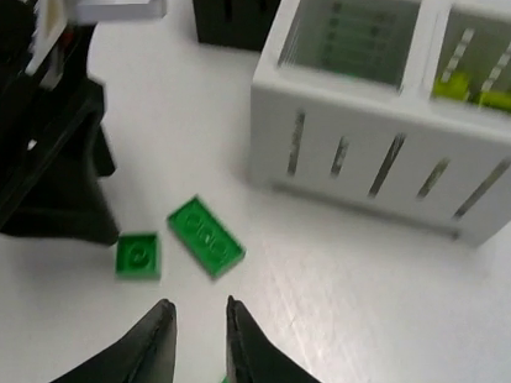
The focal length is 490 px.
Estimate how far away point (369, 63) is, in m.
0.36
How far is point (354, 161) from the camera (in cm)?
32.8
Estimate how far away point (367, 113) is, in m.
0.28
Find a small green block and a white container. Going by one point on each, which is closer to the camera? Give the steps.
Small green block: at (198, 229), depth ~ 38.9 cm
White container: at (351, 127), depth ~ 29.6 cm
Comparison: 29.6 < 38.9
Closer to the camera: white container
